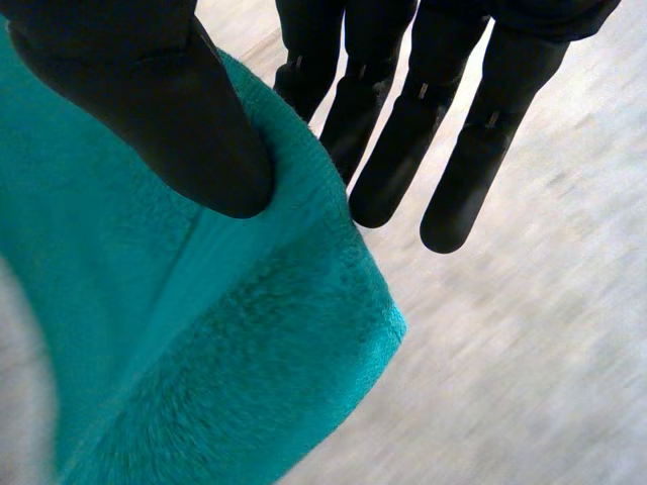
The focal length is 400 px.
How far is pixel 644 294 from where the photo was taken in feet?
1.224
